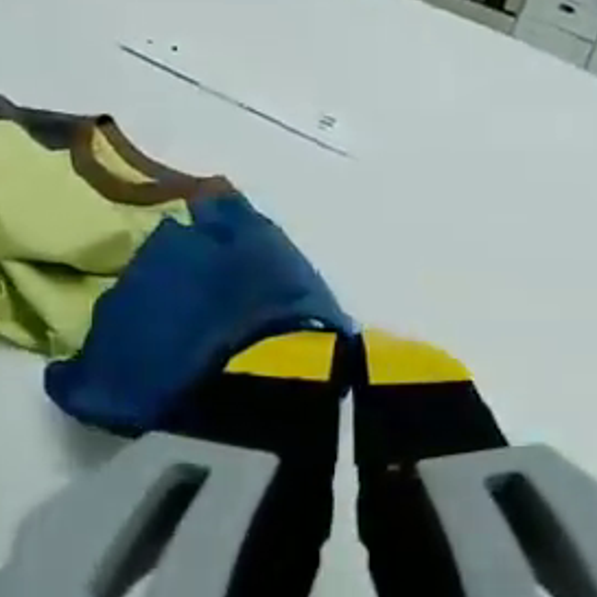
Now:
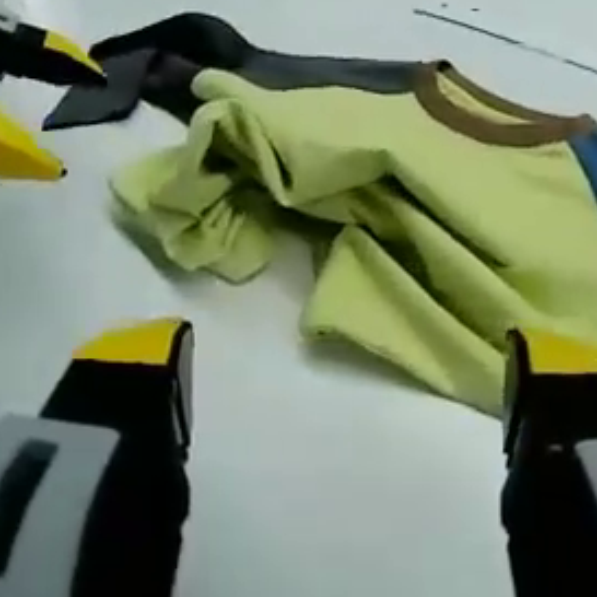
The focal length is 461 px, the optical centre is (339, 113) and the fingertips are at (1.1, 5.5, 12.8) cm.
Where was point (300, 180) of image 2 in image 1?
out of view
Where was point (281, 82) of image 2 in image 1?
out of view
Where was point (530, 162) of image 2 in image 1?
[145, 220]
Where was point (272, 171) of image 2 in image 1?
out of view
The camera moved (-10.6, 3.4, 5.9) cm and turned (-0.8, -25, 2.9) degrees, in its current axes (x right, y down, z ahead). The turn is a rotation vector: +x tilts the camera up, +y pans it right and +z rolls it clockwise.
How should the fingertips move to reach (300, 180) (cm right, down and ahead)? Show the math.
Match in image 1: out of view, so can't triangulate
Estimated depth ≈ 19.5 cm
Right of the camera = (x - centre x) * depth / focal length = (300 - 339) * 19.5 / 461 = -1.6 cm
Down from the camera = (y - centre y) * depth / focal length = (180 - 113) * 19.5 / 461 = 2.8 cm
From the fingertips = (right, down, depth) - fingertips = (-1.6, 2.8, 19.5) - (1.1, 5.5, 12.8) = (-2.7, -2.7, 6.7) cm
Between the fingers? no
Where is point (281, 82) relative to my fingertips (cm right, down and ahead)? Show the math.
Match in image 1: out of view, so can't triangulate
Estimated depth ≈ 35.1 cm
Right of the camera = (x - centre x) * depth / focal length = (281 - 339) * 35.1 / 461 = -4.4 cm
Down from the camera = (y - centre y) * depth / focal length = (82 - 113) * 35.1 / 461 = -2.4 cm
From the fingertips = (right, down, depth) - fingertips = (-4.4, -2.4, 35.1) - (1.1, 5.5, 12.8) = (-5.5, -7.9, 22.3) cm
Between the fingers? no
